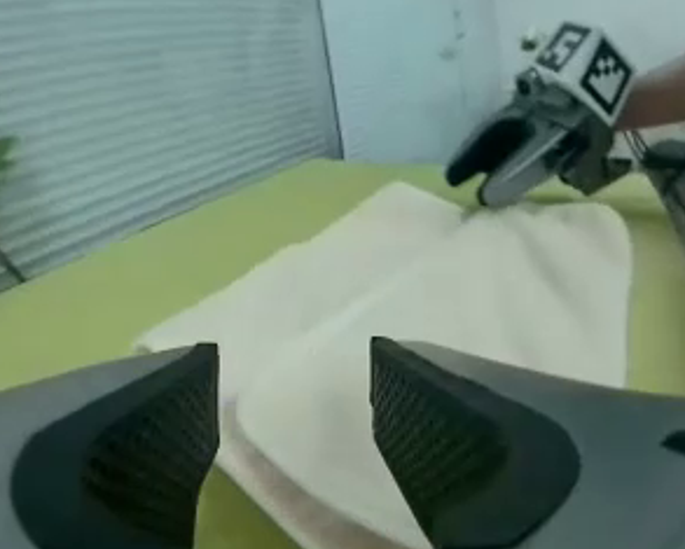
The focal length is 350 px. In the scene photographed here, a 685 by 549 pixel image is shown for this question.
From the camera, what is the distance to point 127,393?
6.7cm

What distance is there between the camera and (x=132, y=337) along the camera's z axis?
0.26 m

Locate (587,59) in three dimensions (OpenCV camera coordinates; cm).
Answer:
(21.9, -16.4, 23.8)

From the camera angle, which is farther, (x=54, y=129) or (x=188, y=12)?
(x=188, y=12)

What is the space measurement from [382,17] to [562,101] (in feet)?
2.66

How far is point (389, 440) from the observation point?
0.338ft

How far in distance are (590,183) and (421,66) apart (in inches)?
39.55

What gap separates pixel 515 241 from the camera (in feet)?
0.88

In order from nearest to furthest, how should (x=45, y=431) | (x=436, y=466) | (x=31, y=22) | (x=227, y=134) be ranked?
(x=45, y=431), (x=436, y=466), (x=31, y=22), (x=227, y=134)

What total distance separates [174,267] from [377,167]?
390 mm

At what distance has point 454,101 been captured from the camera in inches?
55.21

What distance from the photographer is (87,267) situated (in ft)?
1.20

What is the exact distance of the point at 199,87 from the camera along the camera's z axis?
1.603 feet

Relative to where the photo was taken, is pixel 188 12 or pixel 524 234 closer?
pixel 524 234

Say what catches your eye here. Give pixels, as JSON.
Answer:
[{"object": "towel", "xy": [461, 274]}]

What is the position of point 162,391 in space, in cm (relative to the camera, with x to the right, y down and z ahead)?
(-3.7, 2.7, 7.1)

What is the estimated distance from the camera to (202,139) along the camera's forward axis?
20.65 inches

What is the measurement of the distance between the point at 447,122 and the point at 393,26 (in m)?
0.56
